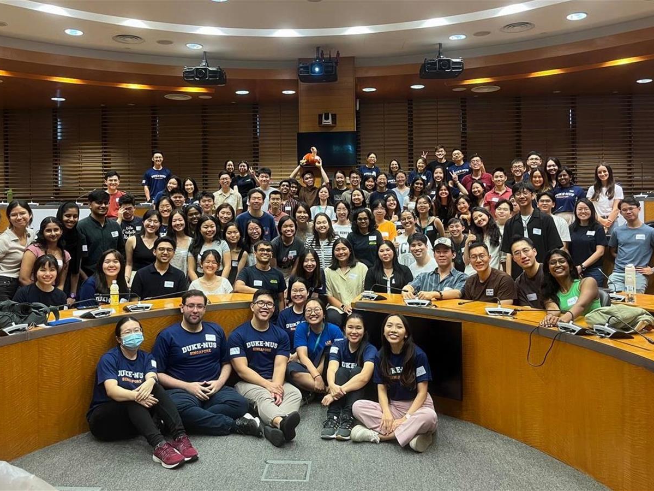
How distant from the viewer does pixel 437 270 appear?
4.39 metres

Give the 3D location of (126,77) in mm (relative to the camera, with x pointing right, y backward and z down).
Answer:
(-3278, -8598, -2751)

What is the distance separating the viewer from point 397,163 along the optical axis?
829 cm

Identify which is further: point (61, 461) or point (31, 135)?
point (31, 135)

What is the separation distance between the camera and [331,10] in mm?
6917

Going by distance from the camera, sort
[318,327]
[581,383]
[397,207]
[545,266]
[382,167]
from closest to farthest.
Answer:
[581,383]
[545,266]
[318,327]
[397,207]
[382,167]

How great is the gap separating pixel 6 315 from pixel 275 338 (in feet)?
5.88

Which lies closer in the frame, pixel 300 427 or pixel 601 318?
pixel 601 318

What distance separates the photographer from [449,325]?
371 centimetres

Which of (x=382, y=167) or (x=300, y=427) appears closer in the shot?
(x=300, y=427)

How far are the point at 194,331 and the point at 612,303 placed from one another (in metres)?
2.93

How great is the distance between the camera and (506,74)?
880cm

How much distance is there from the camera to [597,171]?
6.23 meters

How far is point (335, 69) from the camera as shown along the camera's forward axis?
8.13m

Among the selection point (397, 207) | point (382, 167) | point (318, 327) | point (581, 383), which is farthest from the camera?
point (382, 167)

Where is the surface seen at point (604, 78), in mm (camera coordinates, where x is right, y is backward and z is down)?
(4595, -8899, -2770)

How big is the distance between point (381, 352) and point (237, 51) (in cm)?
637

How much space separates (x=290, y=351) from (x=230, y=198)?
11.5 ft

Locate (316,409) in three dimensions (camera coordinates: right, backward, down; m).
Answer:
(-0.08, -4.00, 1.23)

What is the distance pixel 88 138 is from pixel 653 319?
36.2 ft

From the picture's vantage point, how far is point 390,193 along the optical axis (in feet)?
22.8

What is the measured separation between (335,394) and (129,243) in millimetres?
2384

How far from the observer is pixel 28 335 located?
10.3ft
